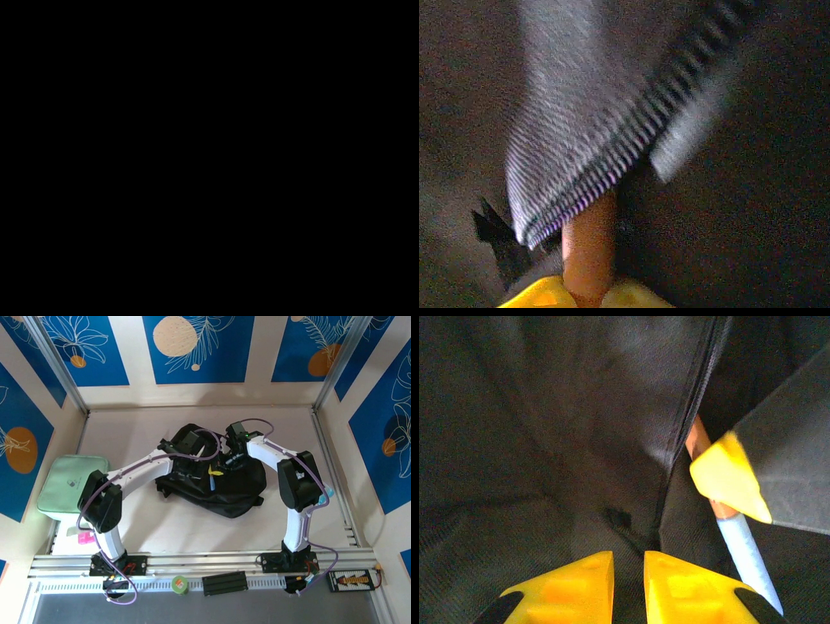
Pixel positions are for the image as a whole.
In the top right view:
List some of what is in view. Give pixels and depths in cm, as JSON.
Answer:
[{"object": "pen", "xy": [587, 246], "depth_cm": 7.8}]

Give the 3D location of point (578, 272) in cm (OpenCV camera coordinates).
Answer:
(-0.9, 2.4, 8.0)

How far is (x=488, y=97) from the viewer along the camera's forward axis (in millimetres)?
98

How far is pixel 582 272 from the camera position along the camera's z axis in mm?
80

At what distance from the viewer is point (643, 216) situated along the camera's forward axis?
82 mm

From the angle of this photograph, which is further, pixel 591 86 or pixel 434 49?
pixel 434 49

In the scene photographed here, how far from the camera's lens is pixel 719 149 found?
0.229ft

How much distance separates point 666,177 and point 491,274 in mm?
87

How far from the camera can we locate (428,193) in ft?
0.436

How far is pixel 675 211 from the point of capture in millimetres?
80

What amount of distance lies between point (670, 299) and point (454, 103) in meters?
0.077

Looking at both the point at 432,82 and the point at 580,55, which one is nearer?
the point at 580,55

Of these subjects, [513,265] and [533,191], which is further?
[513,265]

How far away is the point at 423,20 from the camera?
96mm

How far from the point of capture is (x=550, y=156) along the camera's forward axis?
0.080 meters

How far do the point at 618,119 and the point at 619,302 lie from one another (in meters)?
0.037

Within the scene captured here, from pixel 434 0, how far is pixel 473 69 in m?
0.018

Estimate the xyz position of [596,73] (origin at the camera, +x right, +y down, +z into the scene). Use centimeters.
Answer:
(-0.5, -1.5, 7.2)
